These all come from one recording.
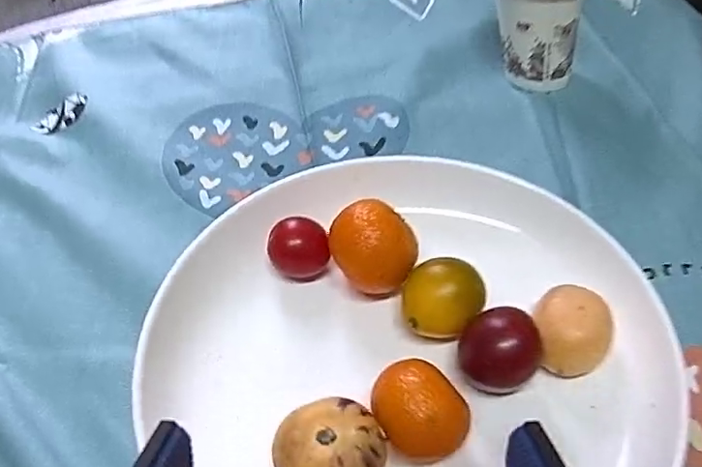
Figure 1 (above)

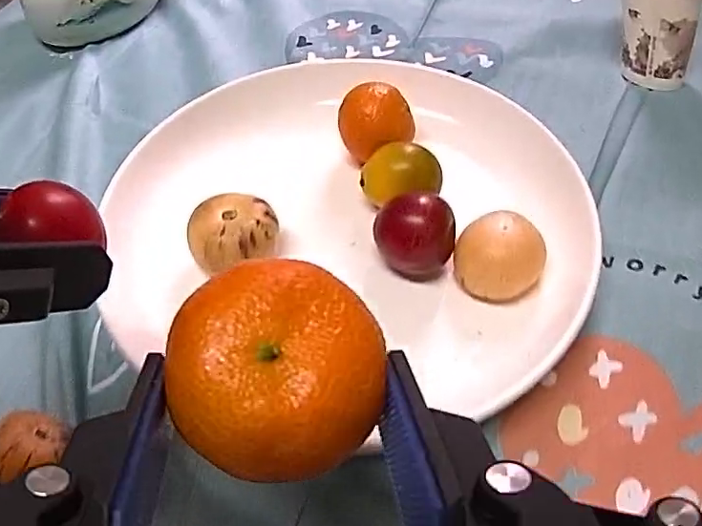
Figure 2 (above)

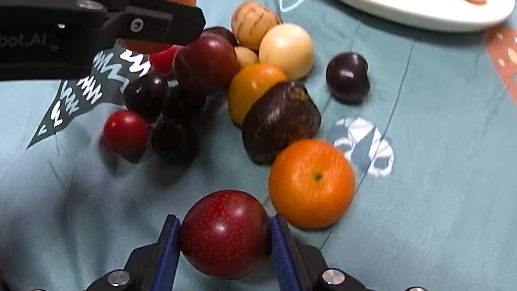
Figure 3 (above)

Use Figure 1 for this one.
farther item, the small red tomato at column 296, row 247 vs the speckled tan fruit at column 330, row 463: The small red tomato
